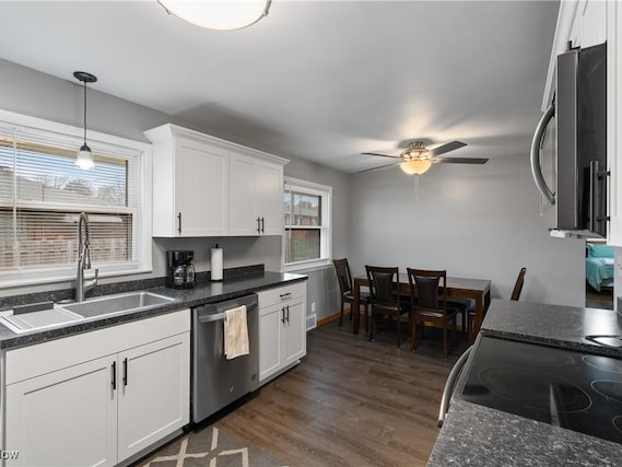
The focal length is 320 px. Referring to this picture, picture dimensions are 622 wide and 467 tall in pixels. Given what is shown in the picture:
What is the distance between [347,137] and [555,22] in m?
2.06

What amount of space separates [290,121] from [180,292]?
180cm

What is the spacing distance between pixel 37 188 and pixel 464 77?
2.89 m

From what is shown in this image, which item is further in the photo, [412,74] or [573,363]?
[412,74]

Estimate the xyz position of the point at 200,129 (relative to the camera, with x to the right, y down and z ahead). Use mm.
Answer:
(-1081, -1015, 3084)

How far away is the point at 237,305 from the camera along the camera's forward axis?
2.45 m

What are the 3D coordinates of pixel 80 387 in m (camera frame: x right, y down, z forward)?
(-1.21, 0.81, 1.64)

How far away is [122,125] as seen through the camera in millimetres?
2445

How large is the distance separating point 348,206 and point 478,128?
272 centimetres

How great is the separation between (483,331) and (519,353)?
0.77ft

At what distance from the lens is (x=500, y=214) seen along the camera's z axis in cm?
445

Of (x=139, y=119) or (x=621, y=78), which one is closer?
(x=621, y=78)

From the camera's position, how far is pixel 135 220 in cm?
260

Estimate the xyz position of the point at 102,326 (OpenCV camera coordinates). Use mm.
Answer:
(-1143, 508, 1718)

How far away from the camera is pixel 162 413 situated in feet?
6.62

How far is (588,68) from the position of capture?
0.69 m

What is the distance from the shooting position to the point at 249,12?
1.18 m

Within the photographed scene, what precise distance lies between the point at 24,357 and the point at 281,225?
2454 mm

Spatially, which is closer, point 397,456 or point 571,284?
point 397,456

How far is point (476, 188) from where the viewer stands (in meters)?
4.59

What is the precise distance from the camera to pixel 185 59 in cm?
189

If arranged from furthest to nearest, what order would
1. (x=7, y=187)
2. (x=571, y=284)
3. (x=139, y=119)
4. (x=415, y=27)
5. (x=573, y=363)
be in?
(x=571, y=284) > (x=139, y=119) > (x=7, y=187) > (x=415, y=27) > (x=573, y=363)

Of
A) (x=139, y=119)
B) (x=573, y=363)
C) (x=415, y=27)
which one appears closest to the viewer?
(x=573, y=363)
